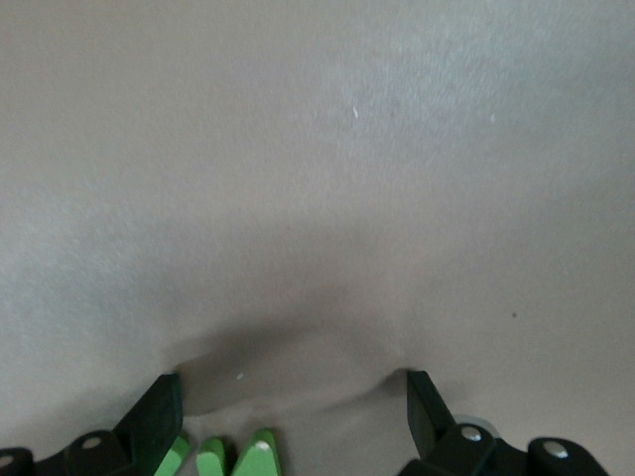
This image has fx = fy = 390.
- depth to the spot at (501, 210): 141 millimetres.
- camera range to the spot at (173, 180): 138 millimetres.
- the spot at (203, 84) camera range: 134 millimetres.
- range the spot at (487, 235) to the spot at (229, 413): 120 millimetres.
